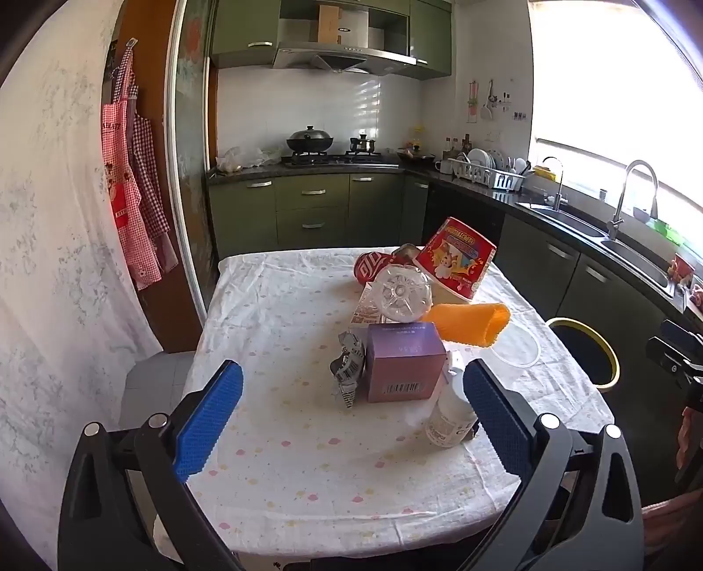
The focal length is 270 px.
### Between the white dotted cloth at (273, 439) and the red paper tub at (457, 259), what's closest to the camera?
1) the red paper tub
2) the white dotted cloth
2

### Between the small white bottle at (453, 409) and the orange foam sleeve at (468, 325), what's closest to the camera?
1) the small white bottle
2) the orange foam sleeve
1

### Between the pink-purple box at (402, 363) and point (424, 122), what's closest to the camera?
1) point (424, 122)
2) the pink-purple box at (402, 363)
2

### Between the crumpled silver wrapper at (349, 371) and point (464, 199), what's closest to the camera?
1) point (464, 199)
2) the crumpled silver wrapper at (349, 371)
2

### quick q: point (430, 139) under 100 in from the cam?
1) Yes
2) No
1

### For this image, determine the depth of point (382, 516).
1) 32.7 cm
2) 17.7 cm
2

